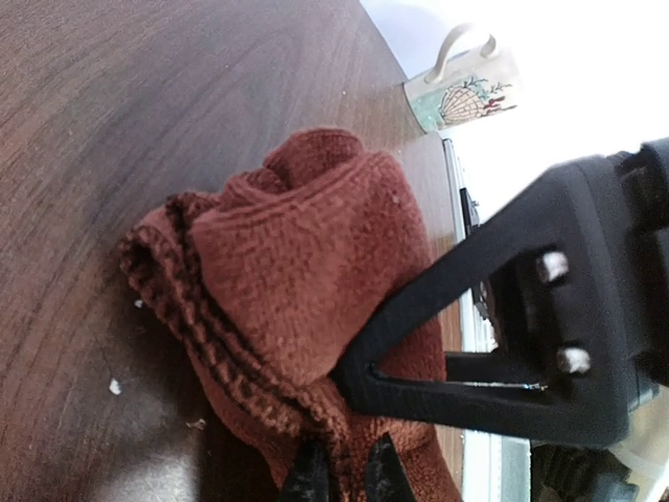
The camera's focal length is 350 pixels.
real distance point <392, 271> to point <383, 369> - 2.5 centimetres
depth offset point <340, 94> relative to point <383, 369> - 12.5 centimetres
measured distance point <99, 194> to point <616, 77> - 63.4 centimetres
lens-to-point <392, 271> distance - 8.3 centimetres
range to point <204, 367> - 7.7 centimetres
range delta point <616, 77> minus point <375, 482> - 31.6 centimetres
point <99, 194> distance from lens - 7.1 centimetres
